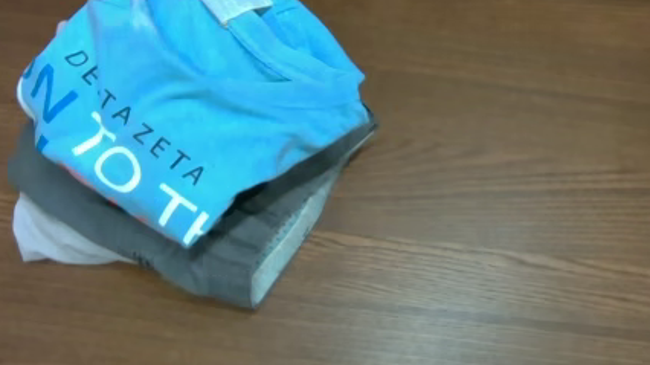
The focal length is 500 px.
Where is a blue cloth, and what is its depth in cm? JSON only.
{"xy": [179, 104], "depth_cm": 35.8}
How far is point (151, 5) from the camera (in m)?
0.36
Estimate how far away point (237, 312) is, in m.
0.50
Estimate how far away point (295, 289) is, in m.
0.51
